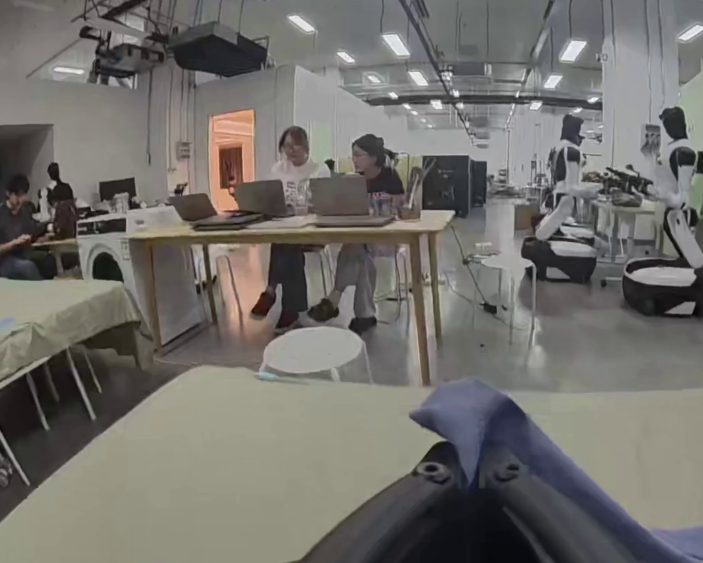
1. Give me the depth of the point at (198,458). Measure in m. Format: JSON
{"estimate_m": 0.67}
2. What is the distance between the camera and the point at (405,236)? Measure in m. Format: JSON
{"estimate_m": 1.52}
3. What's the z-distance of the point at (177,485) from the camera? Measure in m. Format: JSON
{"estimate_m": 0.59}
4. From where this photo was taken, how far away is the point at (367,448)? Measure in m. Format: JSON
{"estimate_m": 0.67}
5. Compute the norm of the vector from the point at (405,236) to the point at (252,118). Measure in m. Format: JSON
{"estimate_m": 6.24}
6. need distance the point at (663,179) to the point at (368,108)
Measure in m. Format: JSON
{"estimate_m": 7.23}
